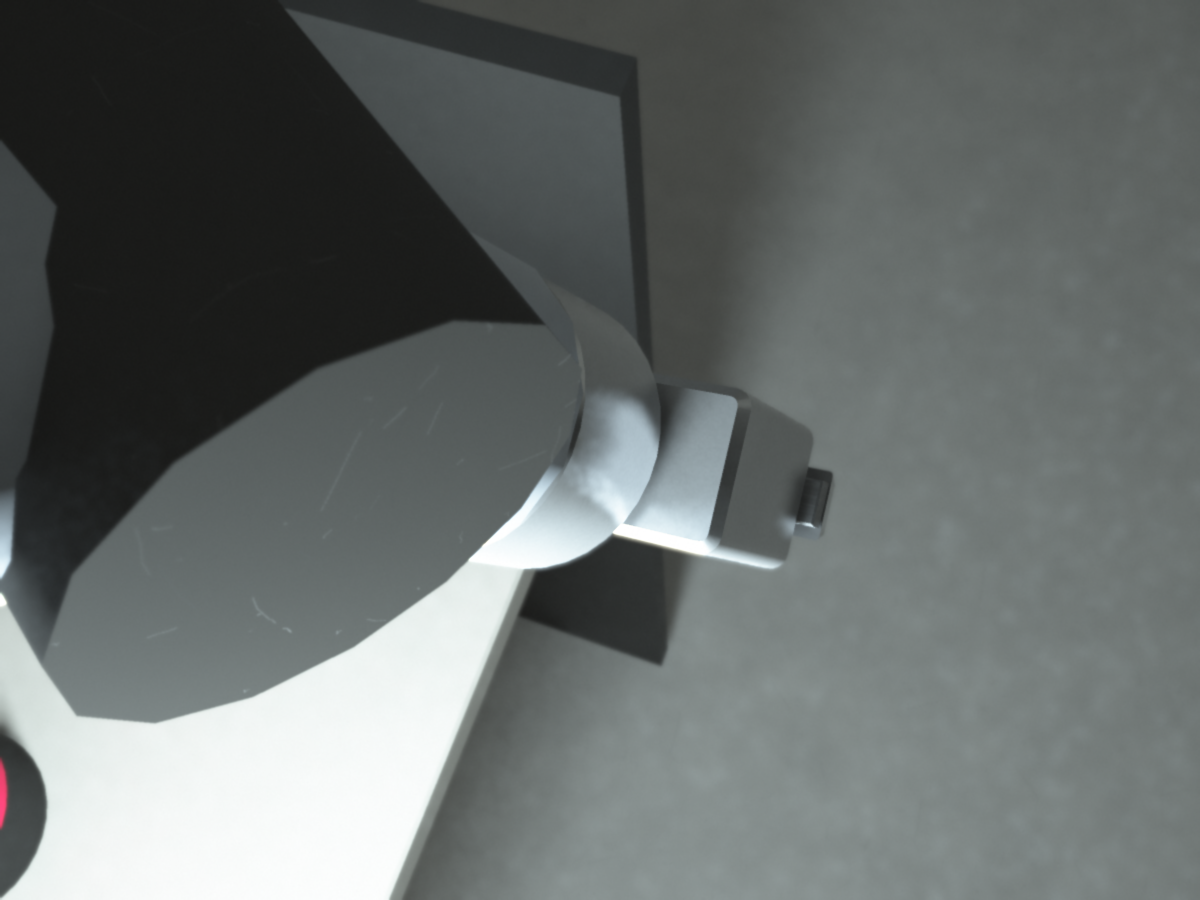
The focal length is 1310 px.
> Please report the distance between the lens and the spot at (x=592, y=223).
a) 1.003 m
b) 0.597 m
b
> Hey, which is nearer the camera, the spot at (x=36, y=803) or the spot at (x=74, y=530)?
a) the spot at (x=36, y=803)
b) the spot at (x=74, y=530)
b
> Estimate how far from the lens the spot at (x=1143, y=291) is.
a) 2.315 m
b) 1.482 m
b
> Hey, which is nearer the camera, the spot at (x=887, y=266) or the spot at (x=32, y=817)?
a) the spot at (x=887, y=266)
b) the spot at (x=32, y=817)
b
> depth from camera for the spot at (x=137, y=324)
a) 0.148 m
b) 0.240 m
a
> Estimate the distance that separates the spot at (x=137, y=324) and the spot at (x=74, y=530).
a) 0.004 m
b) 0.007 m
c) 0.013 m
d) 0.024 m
d
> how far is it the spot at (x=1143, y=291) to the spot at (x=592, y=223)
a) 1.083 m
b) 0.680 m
a
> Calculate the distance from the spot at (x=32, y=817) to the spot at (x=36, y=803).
0.007 m.
